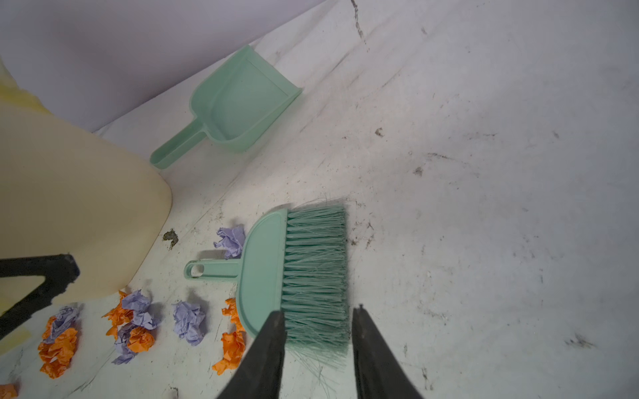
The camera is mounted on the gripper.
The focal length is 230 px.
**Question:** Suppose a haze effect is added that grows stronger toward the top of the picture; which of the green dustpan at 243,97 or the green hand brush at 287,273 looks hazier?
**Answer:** The green dustpan.

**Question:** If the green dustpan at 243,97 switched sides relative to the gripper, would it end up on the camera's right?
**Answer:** Yes.

